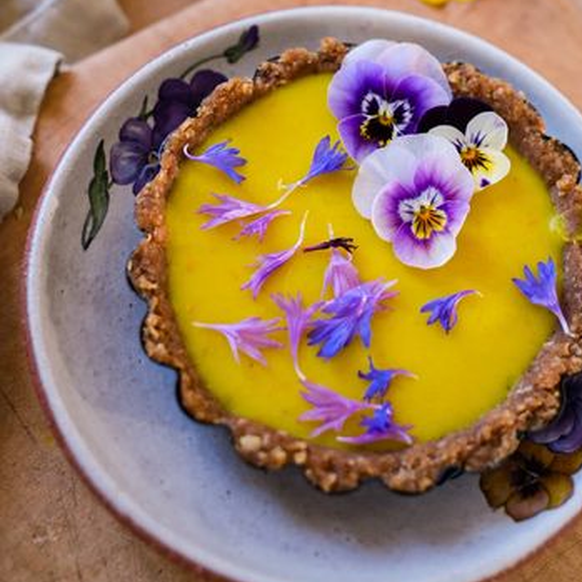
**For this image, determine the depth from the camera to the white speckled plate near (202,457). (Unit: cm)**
40.1 centimetres

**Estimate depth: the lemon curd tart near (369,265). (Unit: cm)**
41.9 centimetres

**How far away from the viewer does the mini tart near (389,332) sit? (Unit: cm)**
40.9 centimetres

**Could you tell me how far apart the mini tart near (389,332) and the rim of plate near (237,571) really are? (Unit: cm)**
6.7 centimetres

